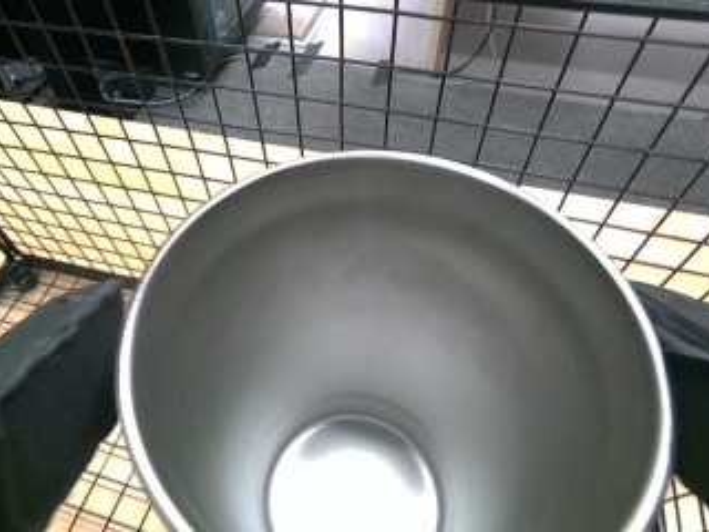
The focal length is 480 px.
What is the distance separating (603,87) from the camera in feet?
4.85

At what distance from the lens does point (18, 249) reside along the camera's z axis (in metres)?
0.26

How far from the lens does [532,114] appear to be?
4.329 ft

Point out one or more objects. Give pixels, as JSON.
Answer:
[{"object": "mesh", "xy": [18, 167]}]

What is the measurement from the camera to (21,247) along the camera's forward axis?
264 millimetres

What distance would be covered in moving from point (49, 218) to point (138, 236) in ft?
0.20

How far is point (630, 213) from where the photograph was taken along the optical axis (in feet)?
0.94

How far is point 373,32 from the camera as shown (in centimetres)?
156.9

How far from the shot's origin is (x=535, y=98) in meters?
1.36

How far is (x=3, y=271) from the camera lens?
25.1cm

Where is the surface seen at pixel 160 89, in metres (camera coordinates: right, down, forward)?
(-0.532, -0.483, 1.280)

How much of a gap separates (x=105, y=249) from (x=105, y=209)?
43mm

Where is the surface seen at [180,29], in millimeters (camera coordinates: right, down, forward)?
(-448, -607, 1203)
